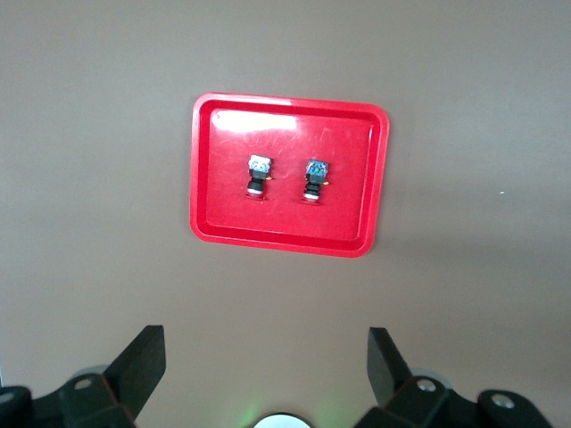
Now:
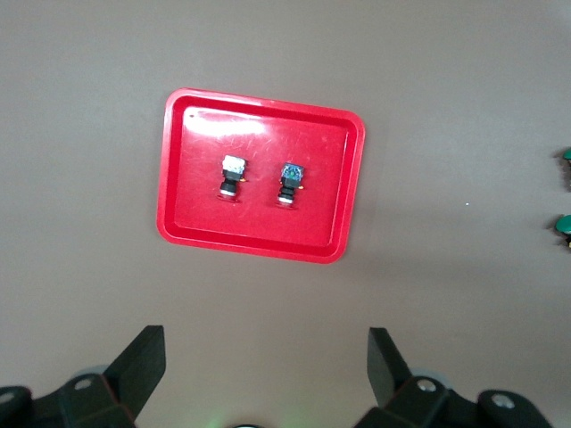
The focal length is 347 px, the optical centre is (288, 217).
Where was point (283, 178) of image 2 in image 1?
[308, 175]
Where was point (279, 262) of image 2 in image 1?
[308, 257]
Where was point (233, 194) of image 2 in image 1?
[260, 193]
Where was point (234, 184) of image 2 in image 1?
[260, 182]
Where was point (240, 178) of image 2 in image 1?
[266, 177]
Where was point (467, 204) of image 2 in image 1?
[501, 193]
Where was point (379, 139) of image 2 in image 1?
[405, 130]
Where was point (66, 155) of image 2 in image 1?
[106, 162]
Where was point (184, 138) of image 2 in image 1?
[211, 140]
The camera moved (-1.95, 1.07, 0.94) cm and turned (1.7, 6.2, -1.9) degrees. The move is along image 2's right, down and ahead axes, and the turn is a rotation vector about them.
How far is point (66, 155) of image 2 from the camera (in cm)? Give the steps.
In image 1: (106, 162)
Lens distortion: small
Without the rotation = (106, 162) rotated by (-1.7, -6.2, 1.9) degrees = (58, 162)
Disparity in x = 58 - 66 = -8 px, too small to triangulate
Depth by eye ~ 60.0 cm
